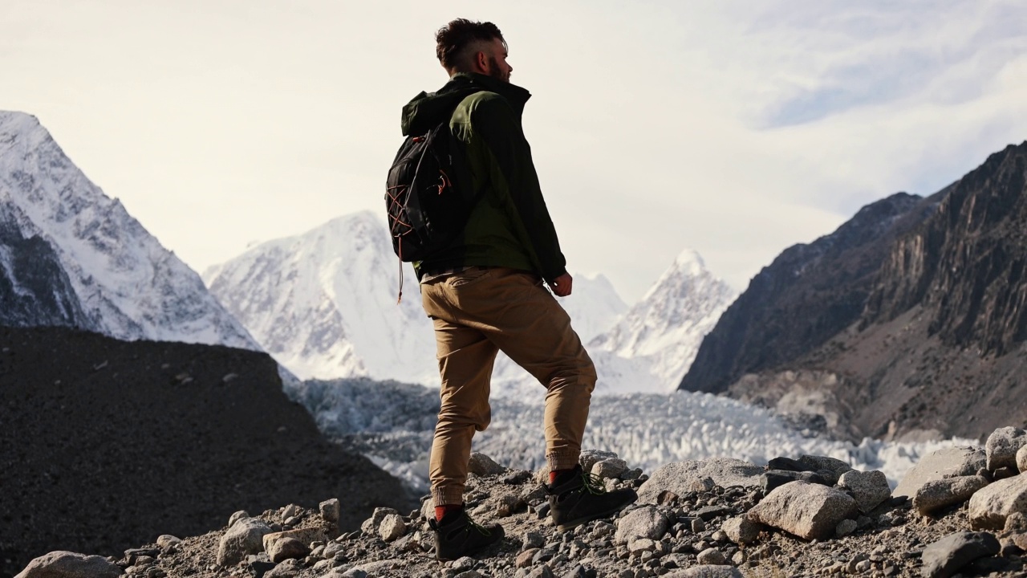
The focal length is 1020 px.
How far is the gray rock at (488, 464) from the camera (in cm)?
701.2
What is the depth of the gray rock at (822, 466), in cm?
574.2
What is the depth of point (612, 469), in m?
5.977
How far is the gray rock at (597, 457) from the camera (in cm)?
625.4
